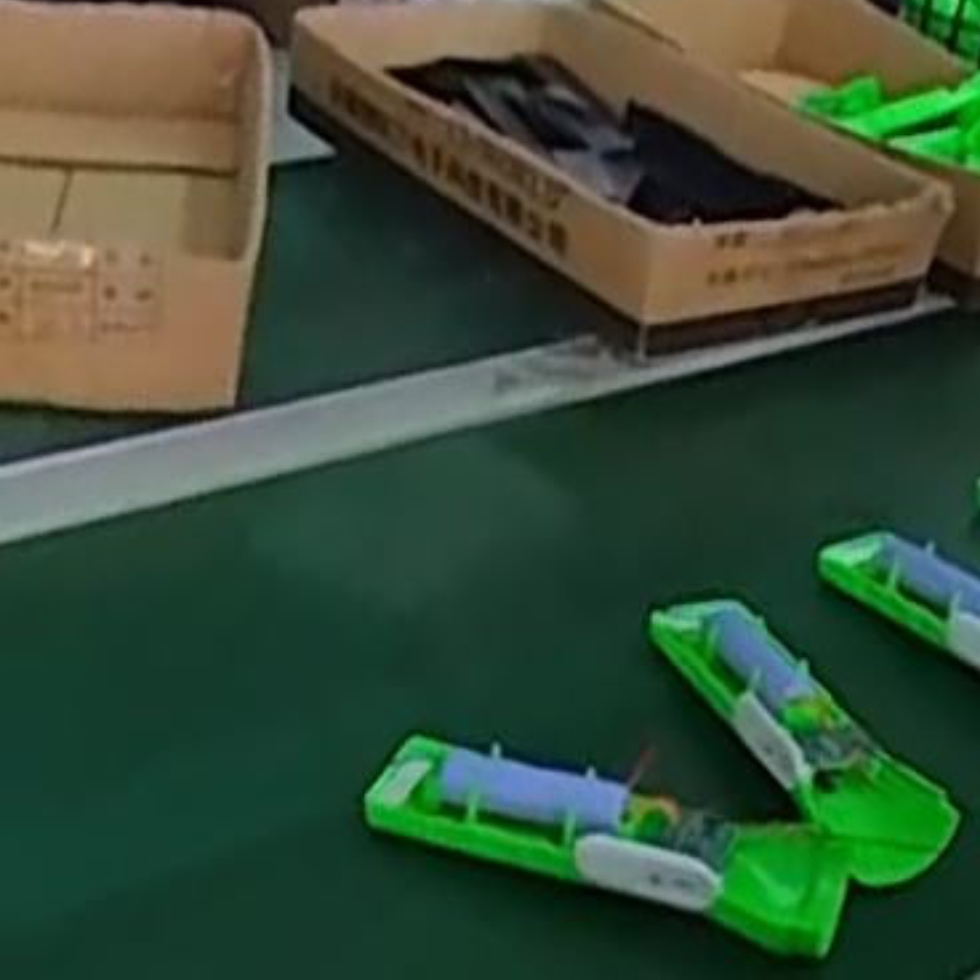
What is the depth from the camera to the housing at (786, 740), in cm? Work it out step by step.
Edges: (696, 600), (928, 869)
Actual size parallel to the image plane ≈ 13.3 cm
Apparent size = √((928 − 696)² + (869 − 600)²) = 355 px
Focal length ≈ 1990 px
Depth = focal length × actual size / apparent size = 1990 × 13.3 / 355 = 74.6 cm
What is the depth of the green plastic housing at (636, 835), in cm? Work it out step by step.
Edges: (384, 764), (844, 905)
Actual size parallel to the image plane ≈ 16.4 cm
Apparent size = √((844 − 384)² + (905 − 764)²) = 481 px
Depth = focal length × actual size / apparent size = 1990 × 16.4 / 481 = 67.9 cm
